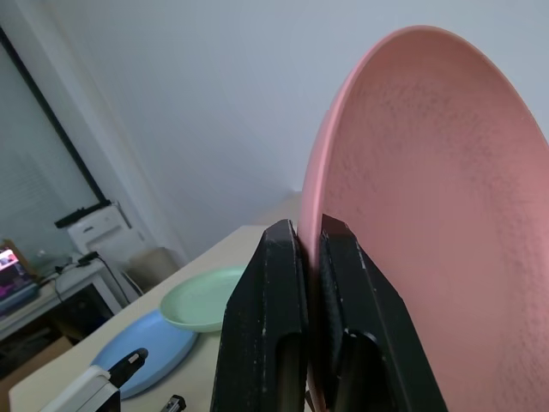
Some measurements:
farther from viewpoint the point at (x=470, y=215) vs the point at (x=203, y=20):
the point at (x=203, y=20)
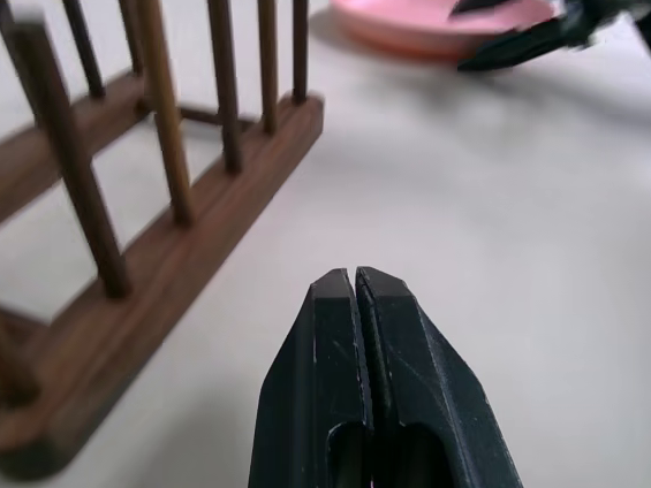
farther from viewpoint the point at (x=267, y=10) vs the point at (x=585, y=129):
the point at (x=585, y=129)
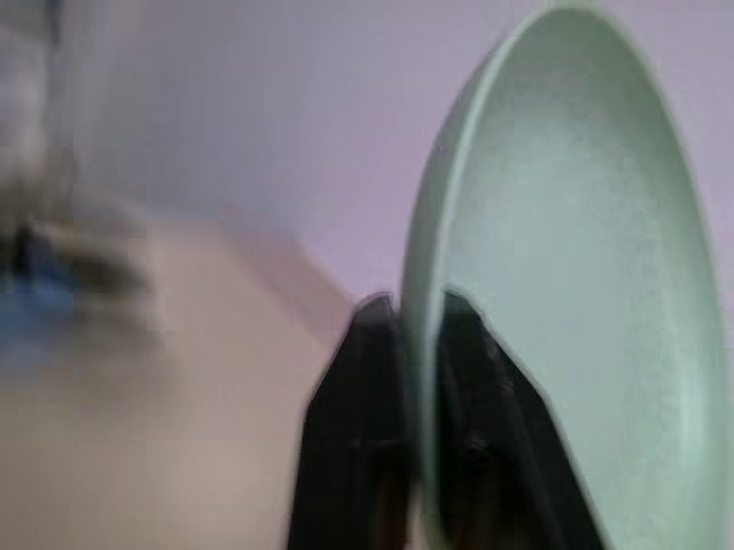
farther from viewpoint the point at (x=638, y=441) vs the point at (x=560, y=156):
the point at (x=638, y=441)
